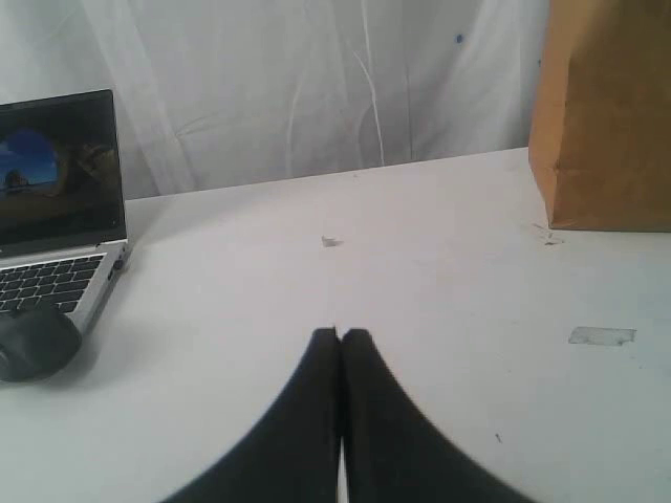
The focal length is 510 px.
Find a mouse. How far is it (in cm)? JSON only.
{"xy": [31, 340], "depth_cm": 44.0}
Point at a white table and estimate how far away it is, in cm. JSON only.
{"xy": [440, 272], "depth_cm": 52.1}
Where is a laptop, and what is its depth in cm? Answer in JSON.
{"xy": [58, 210], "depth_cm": 63.4}
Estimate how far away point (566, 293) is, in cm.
47.0
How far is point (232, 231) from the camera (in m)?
0.651
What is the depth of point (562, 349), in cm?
41.3
